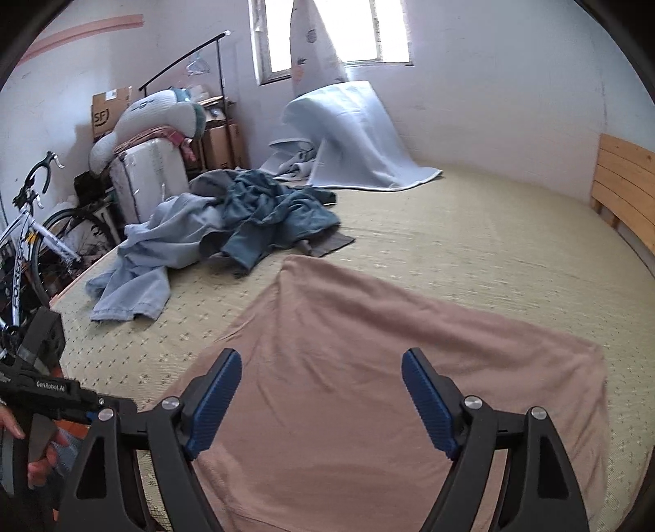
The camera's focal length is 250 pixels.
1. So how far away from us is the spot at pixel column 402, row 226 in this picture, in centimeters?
About 53.8 cm.
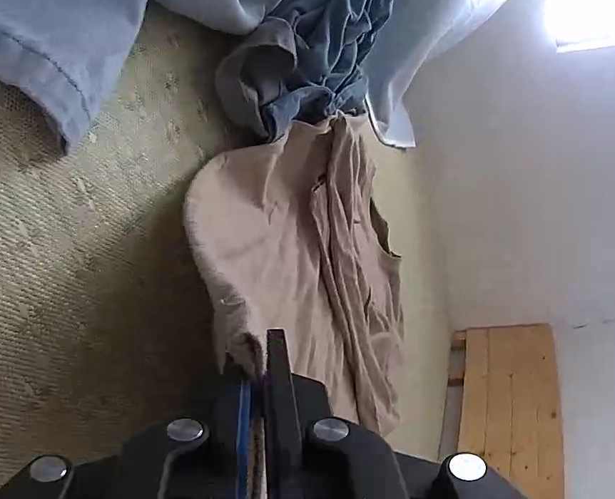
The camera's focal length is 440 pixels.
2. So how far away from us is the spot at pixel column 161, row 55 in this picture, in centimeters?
About 29.7 cm.
